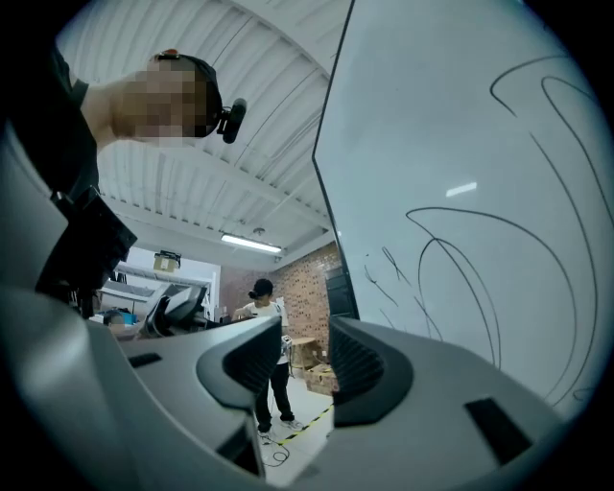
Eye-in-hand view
what depth is pixel (x=346, y=251) at
Answer in cm. about 29.0 cm
Give me the depth of pixel (x=387, y=271). Answer in cm. about 17.7 cm
Where along the depth axis is pixel (x=428, y=189), counting from the camera in cm? about 11.1 cm
Looking at this photo, what's the depth of pixel (x=356, y=166) in cm? about 23.1 cm
how far away is pixel (x=189, y=205) from the camera in this shot
Answer in cm. about 200.0 cm
Checking: how far is pixel (x=273, y=237) from my camera right now in cm? about 330.2 cm
Using depth, how far is pixel (x=320, y=234) from pixel (x=346, y=251) in cm? about 291.7 cm
